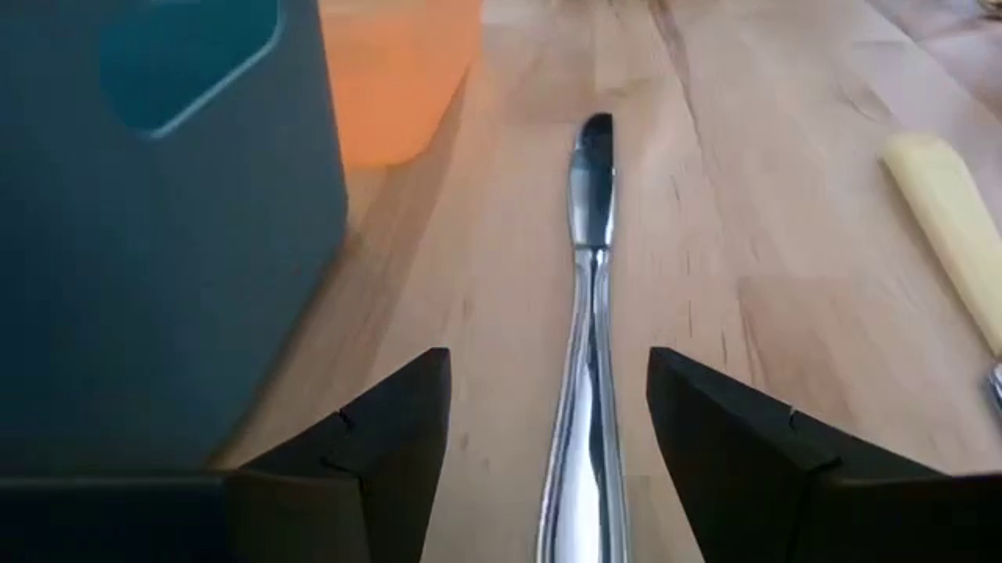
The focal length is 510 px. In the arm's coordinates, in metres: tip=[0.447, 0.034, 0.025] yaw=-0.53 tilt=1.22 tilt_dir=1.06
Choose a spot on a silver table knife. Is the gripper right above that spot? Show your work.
Silver table knife: at (583, 518)
Spot straight below the gripper: (552, 444)
Gap right in the picture ≈ 0.005 m
Gap up in the picture ≈ -0.019 m
Picture right, in the arm's axes = (cos(yaw), sin(yaw)) = (cos(-0.53), sin(-0.53)) = (0.863, -0.506)
Picture up, in the arm's axes = (-sin(yaw), cos(yaw)) = (0.506, 0.863)
Move = gap right · picture right + gap up · picture up = 0.005 · (0.863, -0.506) + (-0.019) · (0.506, 0.863) = (-0.005, -0.019) m
New position = tip + move = (0.447, 0.034) + (-0.005, -0.019) = (0.442, 0.015) m
Length of the move = √((-0.005)² + (-0.019)²) = 0.01965 m
Lined up (within 0.02 m)? 0.01965 < 0.02, so yes
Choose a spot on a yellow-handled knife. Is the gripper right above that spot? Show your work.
Yellow-handled knife: at (924, 161)
Spot straight below the gripper: (552, 444)
Gap right in the picture ≈ 0.147 m
Gap up in the picture ≈ 0.102 m
Picture right, in the arm's axes = (cos(yaw), sin(yaw)) = (cos(-0.53), sin(-0.53)) = (0.863, -0.506)
Picture up, in the arm's axes = (-sin(yaw), cos(yaw)) = (0.506, 0.863)
Move = gap right · picture right + gap up · picture up = 0.147 · (0.863, -0.506) + 0.102 · (0.506, 0.863) = (0.178, 0.014) m
New position = tip + move = (0.447, 0.034) + (0.178, 0.014) = (0.625, 0.048) m
Length of the move = √(0.178² + 0.014²) = 0.179 m
Lined up (within 0.02 m)? 0.179 ≥ 0.02, so no
